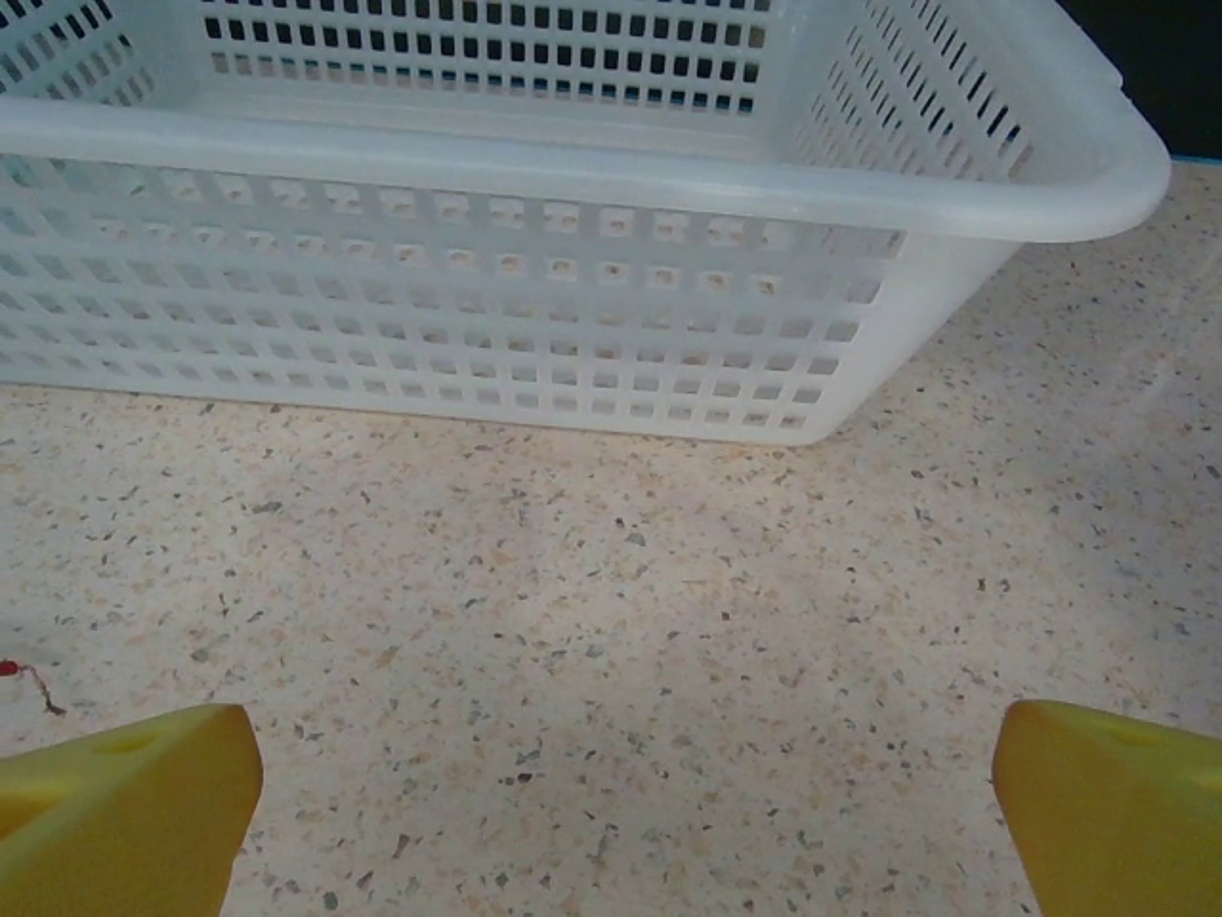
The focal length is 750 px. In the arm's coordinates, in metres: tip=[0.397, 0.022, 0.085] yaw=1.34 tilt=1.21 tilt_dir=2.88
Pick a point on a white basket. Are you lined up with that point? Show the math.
White basket: at (575, 191)
Where the gripper would land if lowered vertically: (595, 894)
Error right in the image ≈ -0.010 m
Error up in the image ≈ 0.080 m
Image right, in the arm's axes = (cos(yaw), sin(yaw)) = (cos(1.34), sin(1.34)) = (0.229, 0.973)
Image up, in the arm's axes = (-sin(yaw), cos(yaw)) = (-0.973, 0.229)
Move = error right · image right + error up · image up = -0.010 · (0.229, 0.973) + 0.080 · (-0.973, 0.229) = (-0.080, 0.009) m
Target = tip + move = (0.397, 0.022) + (-0.080, 0.009) = (0.317, 0.031) m
Length of the move = √((-0.080)² + 0.009²) = 0.081 m
Lined up (within 0.02 m)? 0.081 ≥ 0.02, so no
